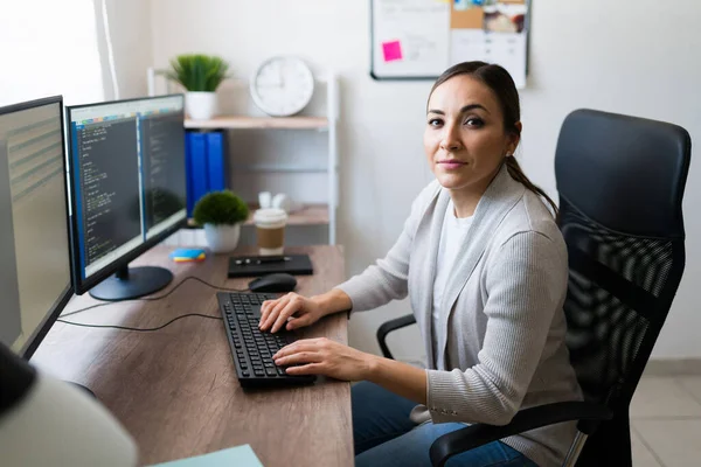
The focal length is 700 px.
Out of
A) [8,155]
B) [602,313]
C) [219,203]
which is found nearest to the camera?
[8,155]

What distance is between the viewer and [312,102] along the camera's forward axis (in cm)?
268

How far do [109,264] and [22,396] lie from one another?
4.11ft

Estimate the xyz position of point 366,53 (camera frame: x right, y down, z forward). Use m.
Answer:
(0.06, -0.68, 2.63)

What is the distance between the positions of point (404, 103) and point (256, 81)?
0.57m

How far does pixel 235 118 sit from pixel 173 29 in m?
0.43

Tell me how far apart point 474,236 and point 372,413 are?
0.50 metres

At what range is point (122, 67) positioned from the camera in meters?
2.30

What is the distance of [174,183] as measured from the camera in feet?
6.53

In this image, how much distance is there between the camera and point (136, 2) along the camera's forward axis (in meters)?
2.42

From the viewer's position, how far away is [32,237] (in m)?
1.19

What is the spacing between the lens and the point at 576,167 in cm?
155

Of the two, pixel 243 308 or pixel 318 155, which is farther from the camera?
pixel 318 155

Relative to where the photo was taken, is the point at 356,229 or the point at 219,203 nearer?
the point at 219,203

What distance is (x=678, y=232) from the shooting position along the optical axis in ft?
4.16

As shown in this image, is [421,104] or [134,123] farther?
[421,104]

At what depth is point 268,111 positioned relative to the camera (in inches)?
100

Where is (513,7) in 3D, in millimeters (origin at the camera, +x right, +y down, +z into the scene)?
(603, -837, 2584)

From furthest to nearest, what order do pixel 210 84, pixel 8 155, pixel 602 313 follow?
pixel 210 84
pixel 602 313
pixel 8 155

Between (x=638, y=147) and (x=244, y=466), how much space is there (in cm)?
93

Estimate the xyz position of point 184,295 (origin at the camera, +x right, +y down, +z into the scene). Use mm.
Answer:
(-402, 151, 1686)

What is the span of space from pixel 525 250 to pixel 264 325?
54cm

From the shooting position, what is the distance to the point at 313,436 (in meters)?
1.04
